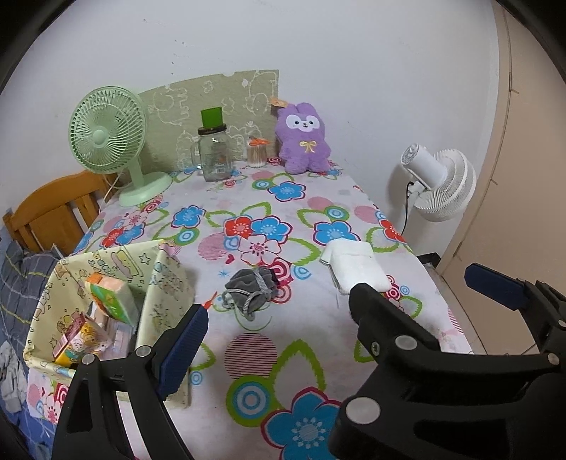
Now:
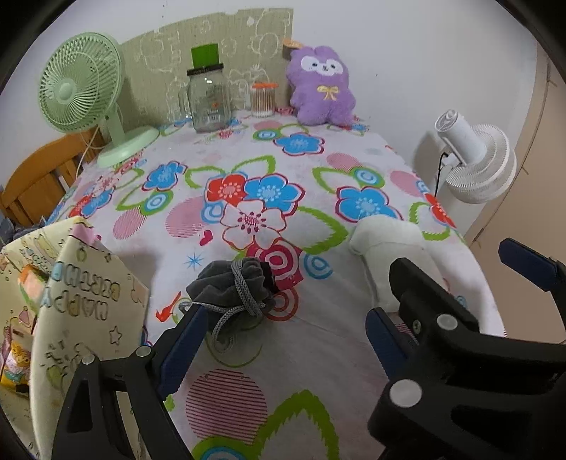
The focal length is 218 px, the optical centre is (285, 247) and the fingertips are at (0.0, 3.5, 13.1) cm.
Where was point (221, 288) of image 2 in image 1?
[247, 282]
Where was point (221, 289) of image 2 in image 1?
[247, 283]
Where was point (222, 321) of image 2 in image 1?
[248, 300]
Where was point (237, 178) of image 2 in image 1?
[245, 219]
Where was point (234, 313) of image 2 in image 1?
[257, 294]
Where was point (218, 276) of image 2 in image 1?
[245, 276]
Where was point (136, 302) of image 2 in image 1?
[190, 297]
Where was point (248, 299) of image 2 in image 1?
[264, 286]
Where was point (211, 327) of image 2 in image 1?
[241, 305]
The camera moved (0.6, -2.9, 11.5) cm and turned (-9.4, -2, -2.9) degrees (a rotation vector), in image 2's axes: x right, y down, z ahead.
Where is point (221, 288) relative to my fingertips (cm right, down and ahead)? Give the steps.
In image 1: (247, 282)
Lens distortion: small
Corrected for the turn = (247, 282) rotated by (9.4, 2, 2.9) degrees = (254, 244)
Shift in y = 244 − 288 = -44 px
Pixels from centre = 244 − 247 = -3 px
Depth = (focal length × move down − pixels from centre × move ahead) ÷ shift = (218 × (-2.9) − (-3) × 11.5) ÷ (-44) = (-632.2 − (-34.5)) ÷ (-44) = -597.7 ÷ (-44) = 13.6 cm
Right of the camera ≈ -4.1 cm
Down from the camera ≈ 2.7 cm
From the fingertips = (right, down, depth) − fingertips = (-4.1, 2.7, 13.6) − (0.0, 3.5, 13.1) = (-4.1, -0.8, 0.5) cm
Between the fingers? maybe
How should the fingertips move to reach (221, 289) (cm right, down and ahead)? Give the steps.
In image 1: (247, 283)
Lens distortion: small
Corrected for the turn = (247, 283) rotated by (9.4, 2, 2.9) degrees = (254, 245)
Shift in y = 245 − 289 = -44 px
Pixels from centre = 245 − 247 = -2 px
Depth = (focal length × move down − pixels from centre × move ahead) ÷ shift = (218 × (-2.9) − (-2) × 11.5) ÷ (-44) = (-632.2 − (-23)) ÷ (-44) = -609.2 ÷ (-44) = 13.8 cm
Right of the camera ≈ -4.2 cm
Down from the camera ≈ 2.8 cm
From the fingertips = (right, down, depth) − fingertips = (-4.2, 2.8, 13.8) − (0.0, 3.5, 13.1) = (-4.2, -0.7, 0.7) cm
Between the fingers? maybe
